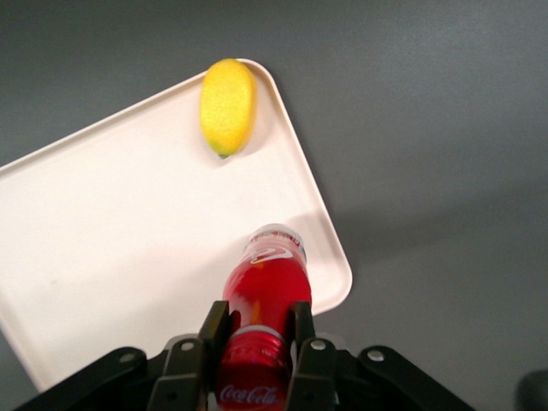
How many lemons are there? There is one lemon.
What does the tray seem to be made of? The tray seems to be made of plastic.
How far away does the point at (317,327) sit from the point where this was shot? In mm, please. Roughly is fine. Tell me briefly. The camera depth at the point at (317,327) is 356 millimeters.
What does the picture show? A black gripper holds a red Coca-Cola bottle over a pale tray with a yellow lemon on it, set on a dark grey surface.
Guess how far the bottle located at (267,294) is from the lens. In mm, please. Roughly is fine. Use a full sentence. The estimated depth of the bottle located at (267,294) from the camera is 145 millimeters.
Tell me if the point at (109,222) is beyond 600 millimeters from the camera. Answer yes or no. no
